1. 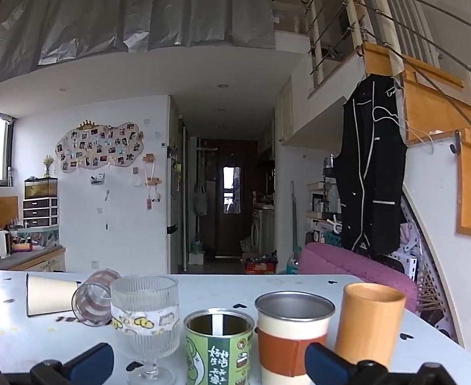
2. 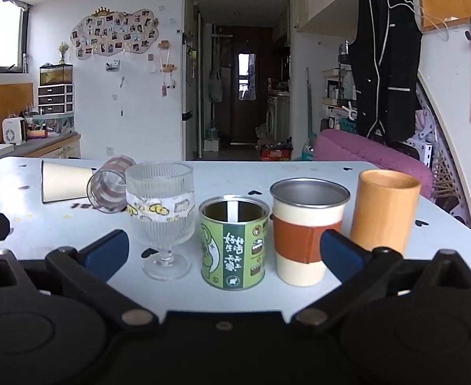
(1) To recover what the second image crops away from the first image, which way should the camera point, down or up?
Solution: Up.
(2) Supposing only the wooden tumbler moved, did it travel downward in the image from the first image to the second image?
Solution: No.
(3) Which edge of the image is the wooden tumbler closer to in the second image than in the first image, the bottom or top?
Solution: Top.
